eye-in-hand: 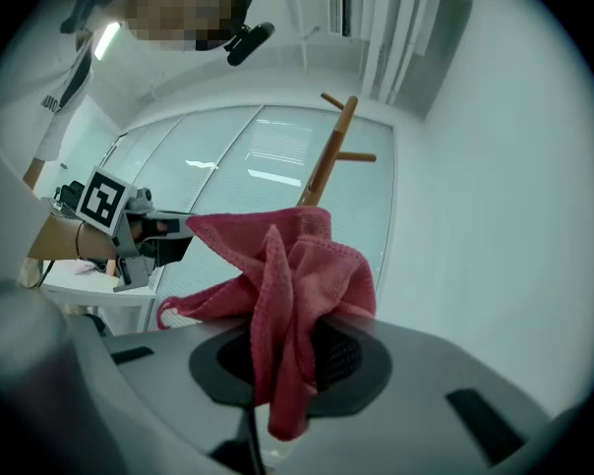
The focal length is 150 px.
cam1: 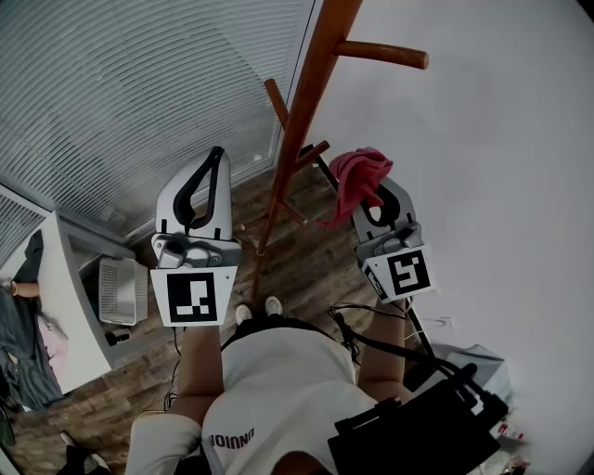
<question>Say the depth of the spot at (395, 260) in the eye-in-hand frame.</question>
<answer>59 centimetres</answer>
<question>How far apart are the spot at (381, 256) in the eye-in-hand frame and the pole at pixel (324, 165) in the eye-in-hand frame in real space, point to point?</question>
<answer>57 centimetres</answer>
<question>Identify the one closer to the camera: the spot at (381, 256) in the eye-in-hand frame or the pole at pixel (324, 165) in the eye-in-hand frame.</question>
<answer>The pole at pixel (324, 165) in the eye-in-hand frame</answer>
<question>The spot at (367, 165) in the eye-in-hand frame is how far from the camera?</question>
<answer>77 centimetres</answer>
